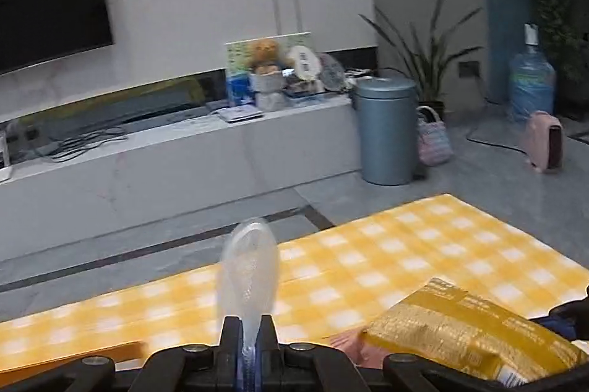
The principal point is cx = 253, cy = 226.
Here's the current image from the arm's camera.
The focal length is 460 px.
From the gripper camera's point of view, where exactly is the yellow packet? Please answer with x, y, z in inches using the axes x right, y down, z forward. (3.4, 1.9, 7.5)
